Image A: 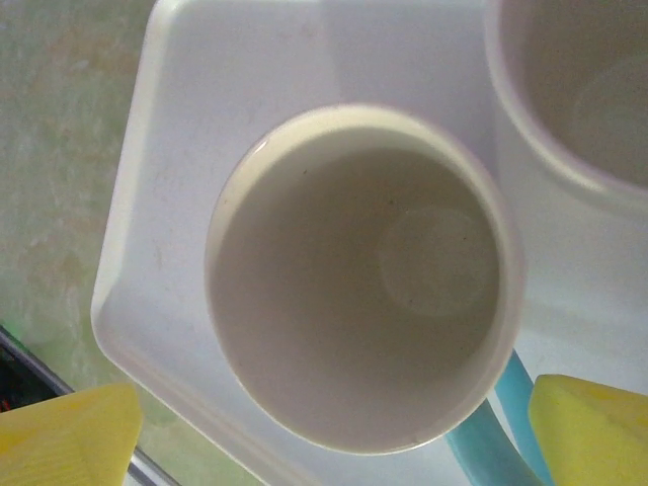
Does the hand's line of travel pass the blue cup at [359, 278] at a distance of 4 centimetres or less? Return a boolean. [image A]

true

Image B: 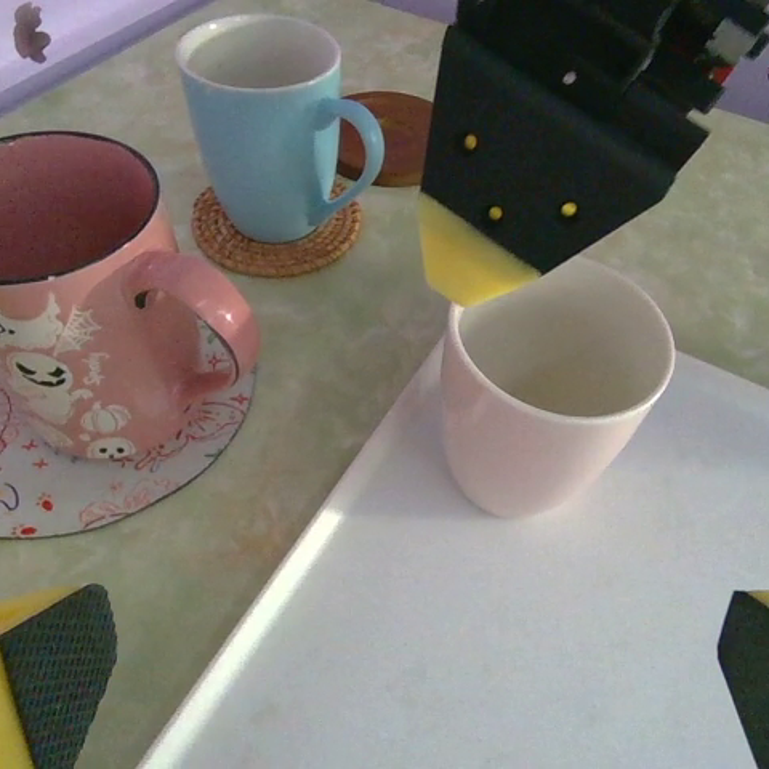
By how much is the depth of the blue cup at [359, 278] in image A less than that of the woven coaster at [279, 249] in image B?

22.0 centimetres

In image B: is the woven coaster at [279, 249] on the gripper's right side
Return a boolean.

false

